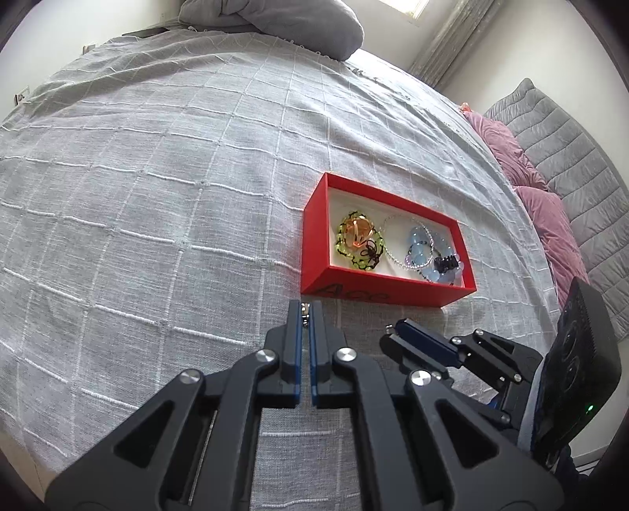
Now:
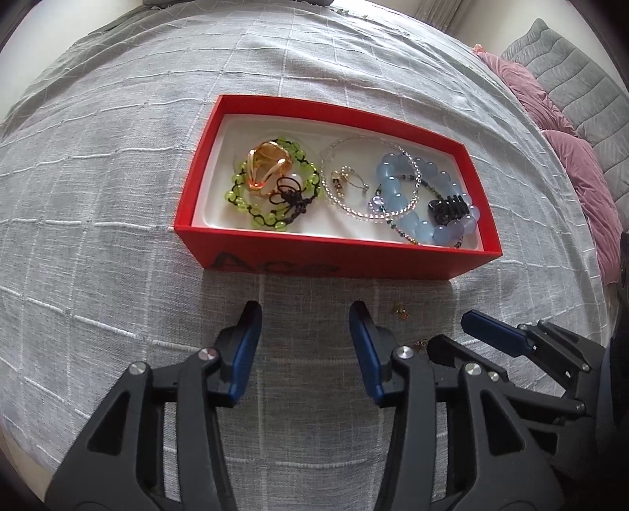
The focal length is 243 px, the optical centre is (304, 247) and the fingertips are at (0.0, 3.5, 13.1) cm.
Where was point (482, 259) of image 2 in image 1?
[462, 294]
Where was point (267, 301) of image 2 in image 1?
[342, 317]
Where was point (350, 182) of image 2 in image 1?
[396, 245]
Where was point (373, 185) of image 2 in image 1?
[407, 247]
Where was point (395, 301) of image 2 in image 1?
[412, 319]
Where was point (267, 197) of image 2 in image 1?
[360, 252]
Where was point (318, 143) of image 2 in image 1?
[376, 216]
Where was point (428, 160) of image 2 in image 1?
[435, 231]
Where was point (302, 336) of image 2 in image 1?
[362, 339]
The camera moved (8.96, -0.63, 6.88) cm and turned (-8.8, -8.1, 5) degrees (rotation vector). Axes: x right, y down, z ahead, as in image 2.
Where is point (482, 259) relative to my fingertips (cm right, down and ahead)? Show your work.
Match in image 1: (462, 294)
Lens distortion: too large to triangulate
Depth by eye ≈ 11.7 cm
Right of the camera ≈ 10.8 cm
Down from the camera ≈ 0.7 cm
Offset = (right, down, depth) - fingertips = (10.8, 0.7, 11.7) - (0.0, 3.5, 13.1) = (10.8, -2.8, -1.4) cm
Between the fingers? no
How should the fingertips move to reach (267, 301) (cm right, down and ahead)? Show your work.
Match in image 1: (342, 317)
Lens distortion: small
Without the rotation = (342, 317) rotated by (8.8, 8.1, -5) degrees = (381, 275)
Shift in x = 381 - 267 = 114 px
Pixels from centre = 381 - 304 = 77 px
Depth = (focal length * move right - pixels from centre * move ahead) / shift = (243 * 8.96 - 77 * 6.88) / 114 = (2177.28 - 529.76) / 114 = 1647.52 / 114 = 14.5 cm
Right of the camera = (x - centre x) * depth / focal length = (267 - 304) * 14.5 / 243 = -2.2 cm
Down from the camera = (y - centre y) * depth / focal length = (301 - 247) * 14.5 / 243 = 3.2 cm
Offset = (right, down, depth) - fingertips = (-2.2, 3.2, 14.5) - (0.0, 3.5, 13.1) = (-2.2, -0.3, 1.4) cm
Between the fingers? maybe
